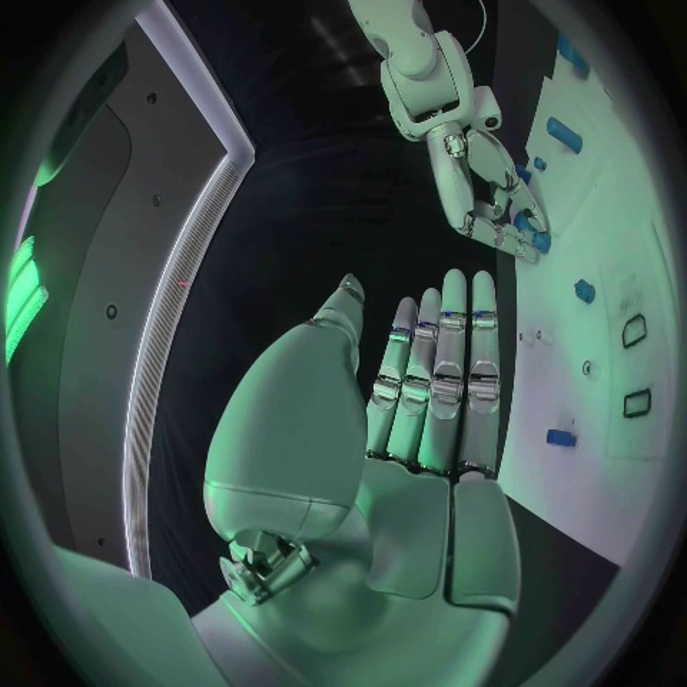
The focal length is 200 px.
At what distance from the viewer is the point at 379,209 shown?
2.263ft

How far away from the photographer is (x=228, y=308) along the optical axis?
809 mm

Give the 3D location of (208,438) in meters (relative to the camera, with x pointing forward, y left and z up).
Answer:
(0.703, 0.621, -0.337)

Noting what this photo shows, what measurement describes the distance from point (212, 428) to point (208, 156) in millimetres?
1313

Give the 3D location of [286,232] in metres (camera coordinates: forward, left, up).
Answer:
(0.794, 0.269, 0.401)

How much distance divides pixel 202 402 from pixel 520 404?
3.524ft

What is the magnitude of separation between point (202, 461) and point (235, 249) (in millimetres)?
859

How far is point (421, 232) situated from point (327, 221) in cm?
37.9

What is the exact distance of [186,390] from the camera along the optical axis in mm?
804

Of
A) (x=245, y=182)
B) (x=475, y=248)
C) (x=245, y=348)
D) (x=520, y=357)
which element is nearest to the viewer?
(x=520, y=357)

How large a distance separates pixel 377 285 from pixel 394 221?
23.0 centimetres

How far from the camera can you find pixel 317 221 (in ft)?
2.49

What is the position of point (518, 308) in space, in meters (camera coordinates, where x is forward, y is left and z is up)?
(0.217, -0.250, 0.042)

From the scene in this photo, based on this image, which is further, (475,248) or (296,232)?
(296,232)

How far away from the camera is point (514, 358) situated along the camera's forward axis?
0.21 metres

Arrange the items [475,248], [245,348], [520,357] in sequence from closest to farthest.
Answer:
1. [520,357]
2. [475,248]
3. [245,348]

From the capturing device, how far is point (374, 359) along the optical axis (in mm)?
582

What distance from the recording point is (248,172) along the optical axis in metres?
1.05

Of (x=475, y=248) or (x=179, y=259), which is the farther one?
(x=179, y=259)

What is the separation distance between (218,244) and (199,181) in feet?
1.29

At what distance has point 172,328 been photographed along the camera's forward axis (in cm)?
89.8

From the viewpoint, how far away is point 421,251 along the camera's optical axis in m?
0.61

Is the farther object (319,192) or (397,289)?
(319,192)
